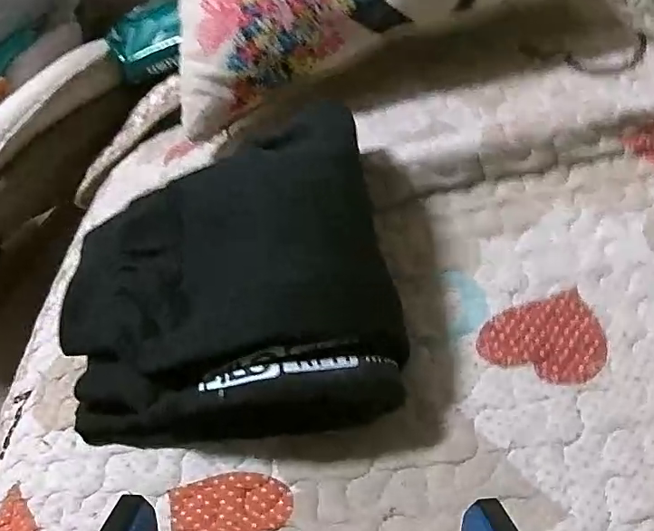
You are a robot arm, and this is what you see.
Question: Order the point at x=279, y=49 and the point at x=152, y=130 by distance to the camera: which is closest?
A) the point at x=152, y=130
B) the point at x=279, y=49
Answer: B

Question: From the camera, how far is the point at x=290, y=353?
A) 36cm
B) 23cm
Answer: B

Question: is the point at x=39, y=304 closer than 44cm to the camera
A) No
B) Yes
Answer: A

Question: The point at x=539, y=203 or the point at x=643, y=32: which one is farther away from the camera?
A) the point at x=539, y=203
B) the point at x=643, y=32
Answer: B

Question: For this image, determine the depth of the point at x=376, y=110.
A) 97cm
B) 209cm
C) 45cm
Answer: C

